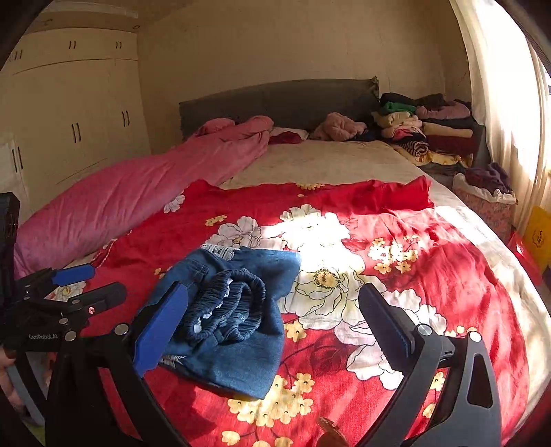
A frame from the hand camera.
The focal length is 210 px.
**Given the surface at (223,101) and the surface at (127,266), return the one closer to the camera.
(A) the surface at (127,266)
(B) the surface at (223,101)**
A

**Given the surface at (265,106) and the surface at (343,142), return the one closer to the camera.
(A) the surface at (343,142)
(B) the surface at (265,106)**
A

**Given the surface at (185,57) and the surface at (298,374), return the one closer to the camera.
(A) the surface at (185,57)
(B) the surface at (298,374)**
B

